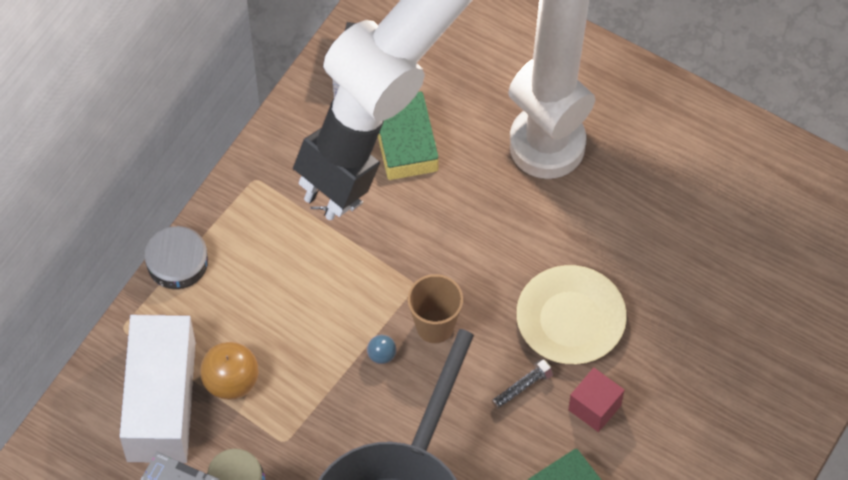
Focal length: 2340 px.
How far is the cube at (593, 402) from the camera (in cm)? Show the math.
True span ~ 6.6 cm
Edge pixels: (581, 419), (610, 380)
Apparent span = sqrt((610 - 581)**2 + (419 - 380)**2) = 49 px
Depth = focal length * true span / apparent span = 2340 * 6.6 / 49 = 315.2 cm
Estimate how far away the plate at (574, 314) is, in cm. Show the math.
True span ~ 14.7 cm
Edge pixels: (517, 314), (625, 314)
Apparent span = 625 - 517 = 108 px
Depth = focal length * true span / apparent span = 2340 * 14.7 / 108 = 318.5 cm
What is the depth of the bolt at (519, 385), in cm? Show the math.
True span ~ 9.2 cm
Edge pixels: (492, 403), (549, 366)
Apparent span = sqrt((549 - 492)**2 + (403 - 366)**2) = 68 px
Depth = focal length * true span / apparent span = 2340 * 9.2 / 68 = 316.6 cm
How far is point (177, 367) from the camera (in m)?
3.069
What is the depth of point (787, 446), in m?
3.107
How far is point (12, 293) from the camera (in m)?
3.711
